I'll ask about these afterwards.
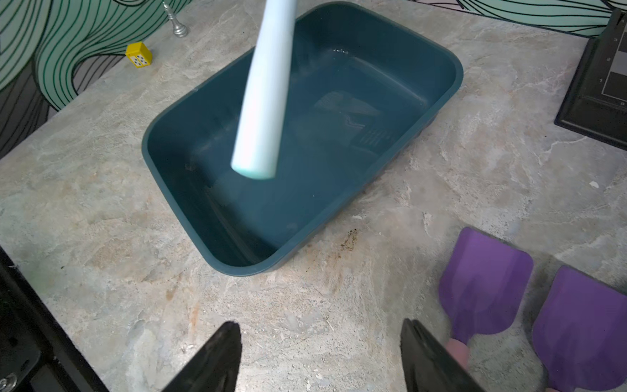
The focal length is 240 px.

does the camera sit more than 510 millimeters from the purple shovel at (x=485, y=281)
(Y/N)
N.
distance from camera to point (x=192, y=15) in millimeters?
524 millimeters or so.
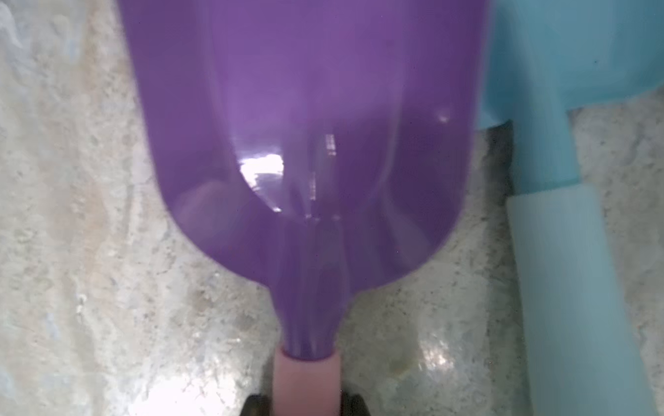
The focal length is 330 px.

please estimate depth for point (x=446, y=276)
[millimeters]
Around 90 millimeters.
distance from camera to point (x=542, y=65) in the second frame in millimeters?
Looks like 81 millimeters.
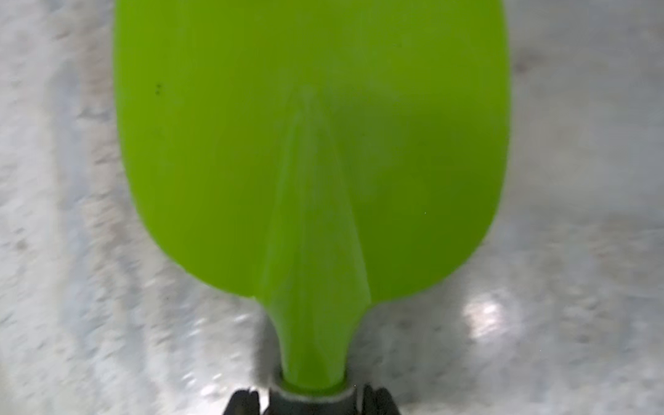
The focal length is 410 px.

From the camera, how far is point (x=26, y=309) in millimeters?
96 millimeters, roughly.
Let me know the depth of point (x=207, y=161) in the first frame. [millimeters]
That's 341 millimeters.
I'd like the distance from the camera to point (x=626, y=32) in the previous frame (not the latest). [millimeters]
Roughly 84 millimeters from the viewpoint.
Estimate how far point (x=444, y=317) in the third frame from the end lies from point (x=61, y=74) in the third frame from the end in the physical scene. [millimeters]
I'd say 770 millimeters.
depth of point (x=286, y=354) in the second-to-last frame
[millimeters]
Its depth is about 82 millimeters.
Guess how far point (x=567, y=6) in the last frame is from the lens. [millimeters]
Somewhere near 80 millimeters.
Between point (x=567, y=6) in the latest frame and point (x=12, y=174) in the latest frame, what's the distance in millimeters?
Looks like 120 millimeters.
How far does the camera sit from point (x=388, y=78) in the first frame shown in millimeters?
Somewhere near 359 millimeters.
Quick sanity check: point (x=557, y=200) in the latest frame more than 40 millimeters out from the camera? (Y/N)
Y.
